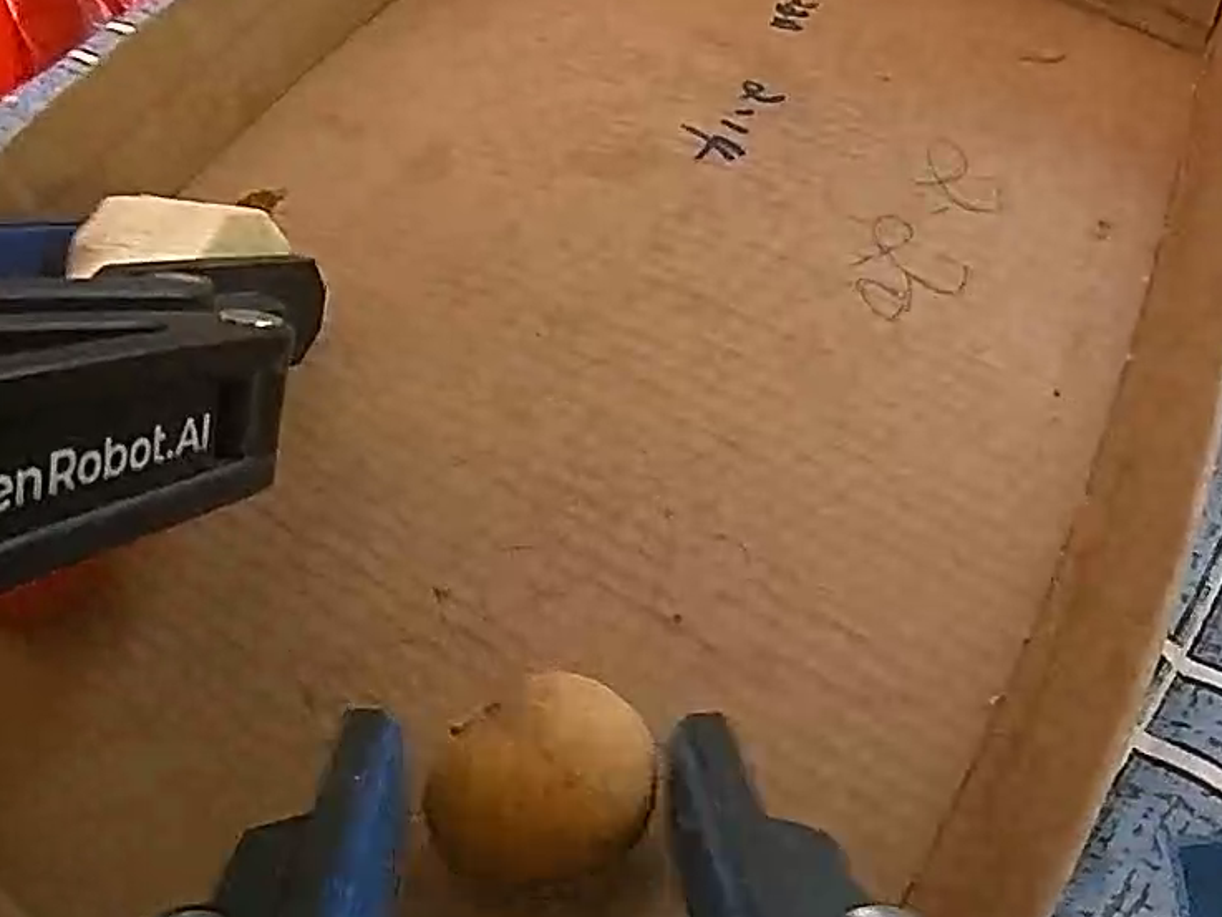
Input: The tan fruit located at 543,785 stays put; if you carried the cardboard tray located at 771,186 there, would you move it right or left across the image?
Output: left
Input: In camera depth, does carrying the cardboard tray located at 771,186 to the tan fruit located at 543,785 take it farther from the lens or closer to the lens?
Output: closer
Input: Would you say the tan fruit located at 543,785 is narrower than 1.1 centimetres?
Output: no
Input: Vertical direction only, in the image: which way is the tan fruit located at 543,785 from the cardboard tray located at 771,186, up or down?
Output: down
